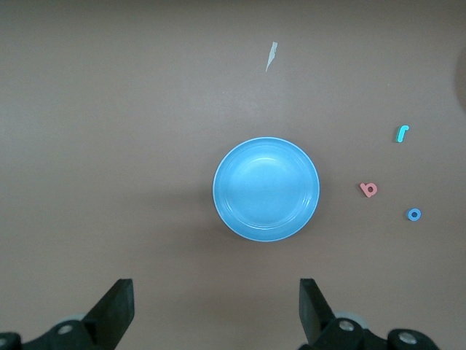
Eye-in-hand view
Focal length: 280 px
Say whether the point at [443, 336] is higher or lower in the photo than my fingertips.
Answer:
lower
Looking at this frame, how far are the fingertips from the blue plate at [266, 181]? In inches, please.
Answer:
15.3
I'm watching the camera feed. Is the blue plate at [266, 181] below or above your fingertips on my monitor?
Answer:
above
